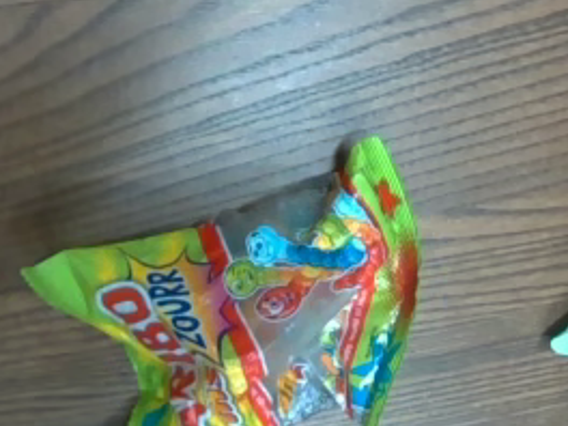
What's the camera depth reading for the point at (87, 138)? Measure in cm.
31.8
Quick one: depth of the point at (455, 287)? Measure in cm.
35.4
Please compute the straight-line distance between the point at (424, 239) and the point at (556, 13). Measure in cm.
13.1
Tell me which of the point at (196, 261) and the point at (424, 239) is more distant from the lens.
point at (424, 239)
